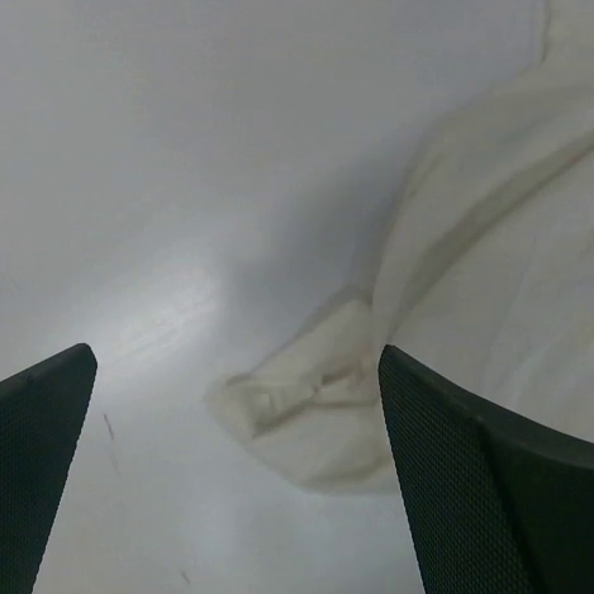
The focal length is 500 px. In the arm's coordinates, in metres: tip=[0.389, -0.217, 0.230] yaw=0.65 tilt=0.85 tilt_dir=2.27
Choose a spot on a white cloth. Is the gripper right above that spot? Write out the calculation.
White cloth: at (516, 285)
Going straight down, the gripper lands at: (261, 310)
Gap right in the image ≈ 0.178 m
Gap up in the image ≈ 0.019 m
Image right, in the arm's axes = (cos(yaw), sin(yaw)) = (cos(0.65), sin(0.65)) = (0.796, 0.605)
Image up, in the arm's axes = (-sin(yaw), cos(yaw)) = (-0.605, 0.796)
Move = gap right × image right + gap up × image up = 0.178 × (0.796, 0.605) + 0.019 × (-0.605, 0.796) = (0.130, 0.123) m
Goal = tip + move = (0.389, -0.217) + (0.130, 0.123) = (0.519, -0.094) m
Length of the move = √(0.130² + 0.123²) = 0.179 m
Lined up (within 0.02 m)? 0.179 ≥ 0.02, so no
